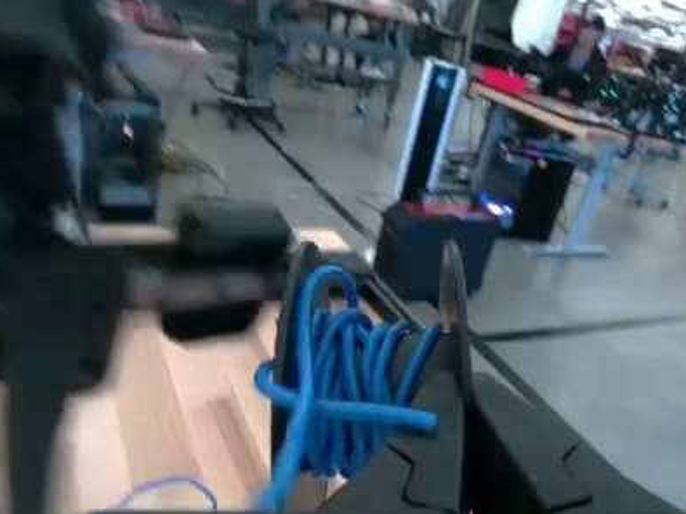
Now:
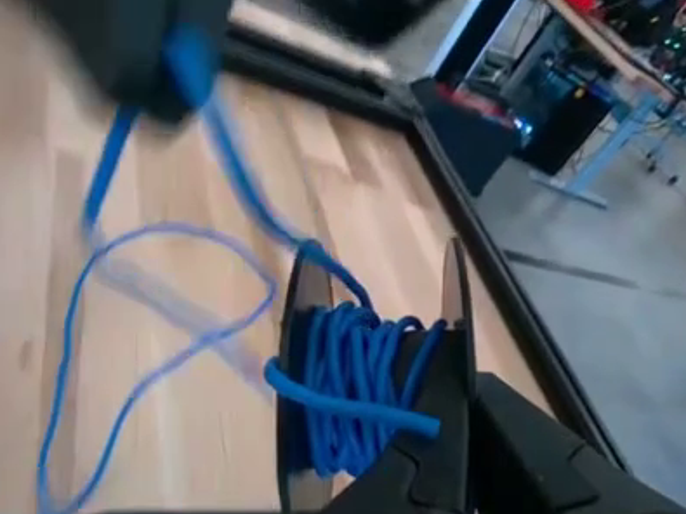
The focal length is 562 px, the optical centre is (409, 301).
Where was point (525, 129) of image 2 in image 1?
[504, 211]
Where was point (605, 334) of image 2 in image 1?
[651, 378]
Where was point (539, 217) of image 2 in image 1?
[546, 286]
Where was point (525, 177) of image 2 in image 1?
[520, 254]
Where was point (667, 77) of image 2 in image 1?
[616, 122]
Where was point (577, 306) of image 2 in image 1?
[613, 360]
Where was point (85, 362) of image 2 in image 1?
out of view
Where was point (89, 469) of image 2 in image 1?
out of view
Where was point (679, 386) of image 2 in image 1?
out of view
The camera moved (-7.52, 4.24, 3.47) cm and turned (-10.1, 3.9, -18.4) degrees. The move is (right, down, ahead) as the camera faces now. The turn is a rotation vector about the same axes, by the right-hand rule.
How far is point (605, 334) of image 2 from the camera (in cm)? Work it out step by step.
Match in image 1: (651, 378)
Lens distortion: small
Corrected for the turn = (651, 378) rotated by (10.1, -3.9, 18.4) degrees = (584, 343)
Shift in x = 584 − 605 = -21 px
Pixels from centre = 584 − 409 = 175 px
Depth = (focal length × move right − pixels from centre × move ahead) / shift = (562 × (-7.52) − 175 × 3.47) / (-21) = (-4226.24 − 607.25) / (-21) = -4833.49 / (-21) = 230.2 cm
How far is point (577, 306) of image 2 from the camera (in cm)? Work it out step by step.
Match in image 1: (613, 360)
Lens distortion: small
Corrected for the turn = (613, 360) rotated by (10.1, -3.9, 18.4) degrees = (557, 316)
Shift in x = 557 − 577 = -20 px
Pixels from centre = 557 − 409 = 148 px
Depth = (focal length × move right − pixels from centre × move ahead) / shift = (562 × (-7.52) − 148 × 3.47) / (-20) = (-4226.24 − 513.56) / (-20) = -4739.8 / (-20) = 237.0 cm
